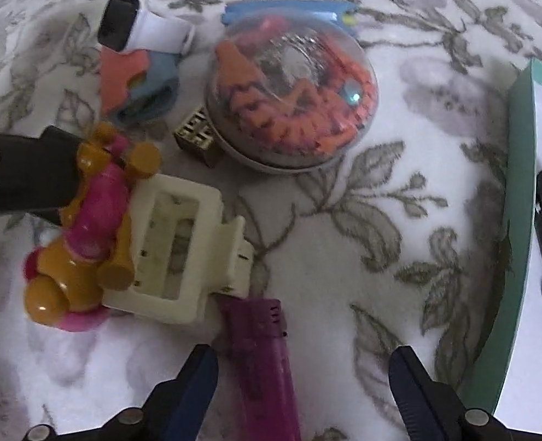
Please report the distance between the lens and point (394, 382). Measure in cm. around 9.9cm
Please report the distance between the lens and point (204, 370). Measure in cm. around 9.6cm
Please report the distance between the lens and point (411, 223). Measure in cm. around 13.5cm
